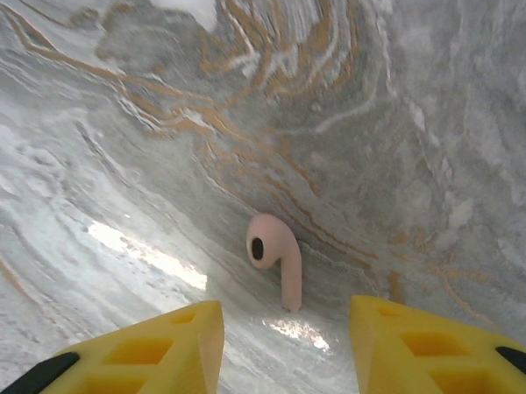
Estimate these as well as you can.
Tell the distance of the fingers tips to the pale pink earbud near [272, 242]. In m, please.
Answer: 0.020m.
